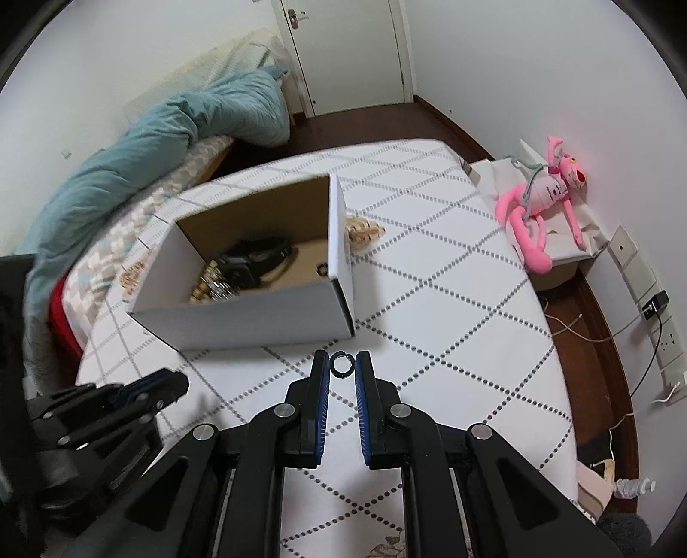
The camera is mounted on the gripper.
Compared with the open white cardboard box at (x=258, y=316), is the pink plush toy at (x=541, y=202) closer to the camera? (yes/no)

No

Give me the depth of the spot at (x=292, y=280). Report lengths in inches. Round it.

It's 10 in away.

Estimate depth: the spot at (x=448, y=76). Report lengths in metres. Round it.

It's 1.04 m away.

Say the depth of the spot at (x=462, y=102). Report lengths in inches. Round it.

41 in.

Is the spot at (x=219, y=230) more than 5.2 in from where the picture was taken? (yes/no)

Yes

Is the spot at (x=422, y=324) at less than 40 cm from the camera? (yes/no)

Yes

